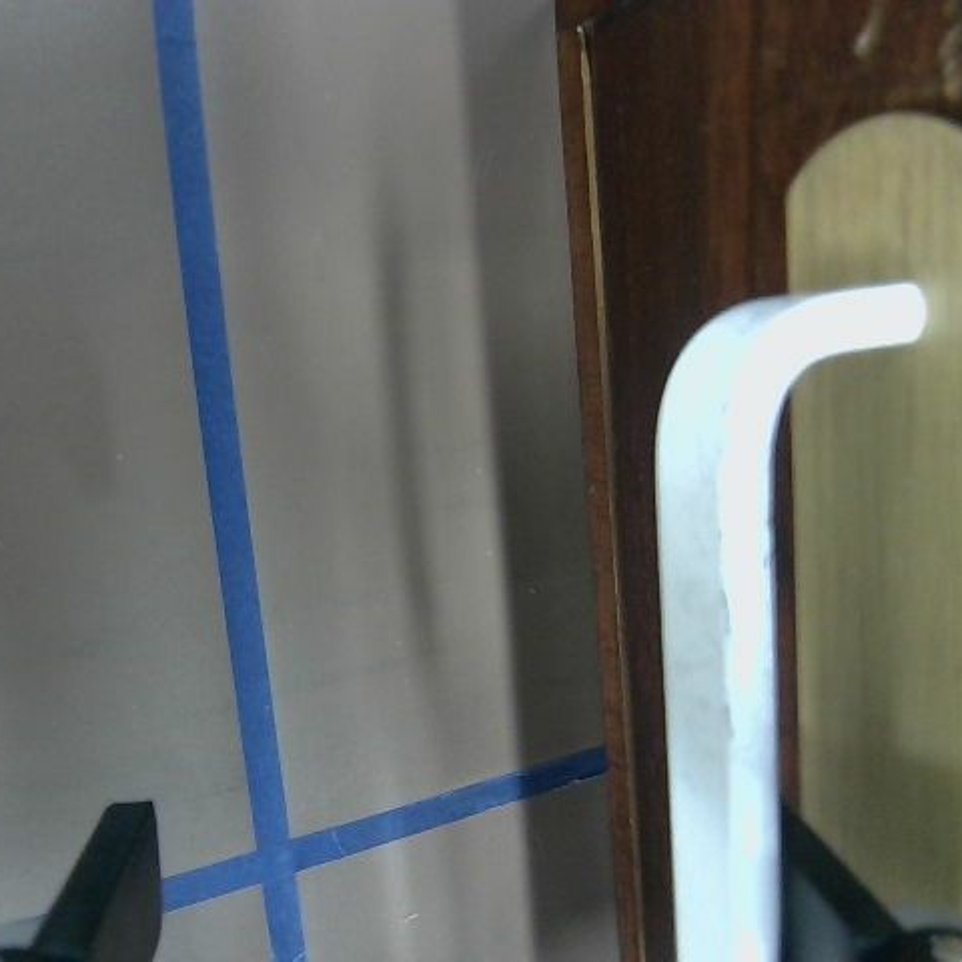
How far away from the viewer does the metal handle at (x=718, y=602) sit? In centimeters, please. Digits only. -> 12.7
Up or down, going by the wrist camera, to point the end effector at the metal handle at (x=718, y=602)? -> up
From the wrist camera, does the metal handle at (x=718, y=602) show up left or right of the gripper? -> right
